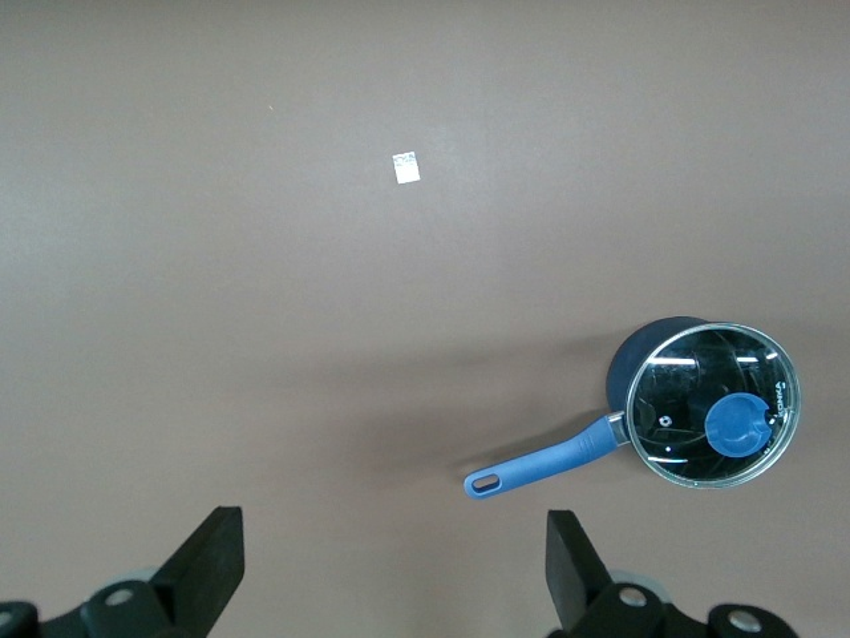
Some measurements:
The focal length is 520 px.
In this image, is the lid narrower than 310 mm?
1) No
2) Yes
2)
What's the depth to the small white tag?
1) 558 mm
2) 1191 mm
3) 2545 mm
4) 5437 mm
1)
